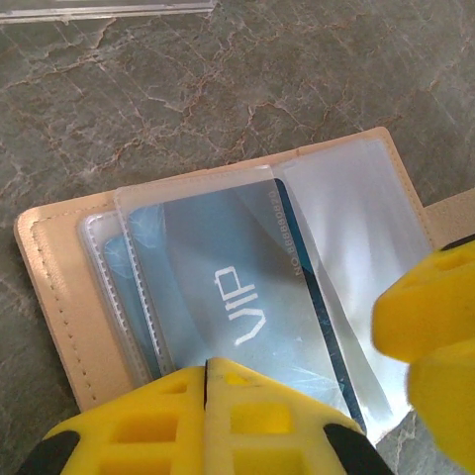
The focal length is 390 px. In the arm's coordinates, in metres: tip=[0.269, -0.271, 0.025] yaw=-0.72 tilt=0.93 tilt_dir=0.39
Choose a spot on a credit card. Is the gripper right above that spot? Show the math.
Credit card: at (232, 297)
Spot straight below the gripper: (184, 382)
Error right in the image ≈ 0.009 m
Error up in the image ≈ 0.022 m
Image right, in the arm's axes = (cos(yaw), sin(yaw)) = (cos(-0.72), sin(-0.72)) = (0.752, -0.659)
Image up, in the arm's axes = (-sin(yaw), cos(yaw)) = (0.659, 0.752)
Move = error right · image right + error up · image up = 0.009 · (0.752, -0.659) + 0.022 · (0.659, 0.752) = (0.021, 0.011) m
Target = tip + move = (0.269, -0.271) + (0.021, 0.011) = (0.290, -0.260) m
Distance to move = √(0.021² + 0.011²) = 0.024 m
Lined up (within 0.02 m)? 0.024 ≥ 0.02, so no
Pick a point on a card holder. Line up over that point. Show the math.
Card holder: at (54, 287)
Spot straight below the gripper: (184, 382)
Error right in the image ≈ -0.037 m
Error up in the image ≈ 0.021 m
Image right, in the arm's axes = (cos(yaw), sin(yaw)) = (cos(-0.72), sin(-0.72)) = (0.752, -0.659)
Image up, in the arm's axes = (-sin(yaw), cos(yaw)) = (0.659, 0.752)
Move = error right · image right + error up · image up = -0.037 · (0.752, -0.659) + 0.021 · (0.659, 0.752) = (-0.014, 0.040) m
Target = tip + move = (0.269, -0.271) + (-0.014, 0.040) = (0.255, -0.231) m
Distance to move = √((-0.014)² + 0.040²) = 0.042 m
Lined up before the move (within 0.02 m)? 0.042 ≥ 0.02, so no
